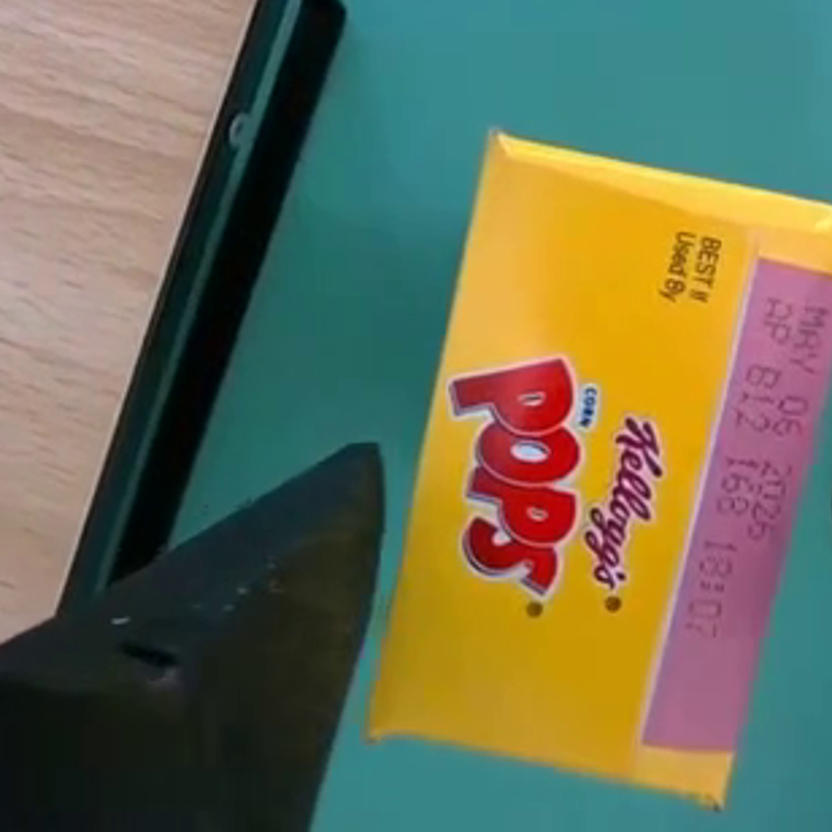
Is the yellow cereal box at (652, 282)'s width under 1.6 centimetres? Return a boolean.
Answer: false
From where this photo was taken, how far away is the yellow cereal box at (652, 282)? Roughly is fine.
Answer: Seen from the camera, the yellow cereal box at (652, 282) lies at a depth of 4 inches.
